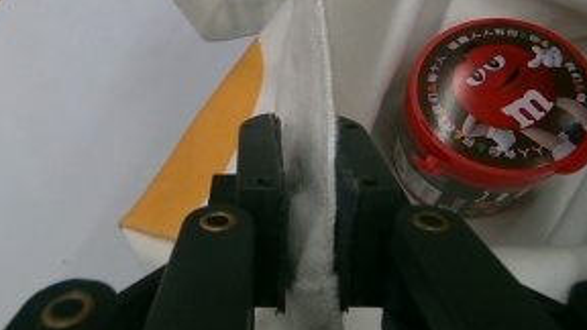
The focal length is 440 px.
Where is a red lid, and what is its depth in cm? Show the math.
Position in the image: (502, 90)
Endpoints: (484, 186), (522, 23)
Span in pixels = sqrt((522 - 484)**2 + (186 - 23)**2) = 167 px
Real span ~ 6.4 cm
Distance from the camera = focal length * real span / span in pixels = 440 * 6.4 / 167 = 16.9 cm
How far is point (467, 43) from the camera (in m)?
0.167
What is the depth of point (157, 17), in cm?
29.9
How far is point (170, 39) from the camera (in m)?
0.289
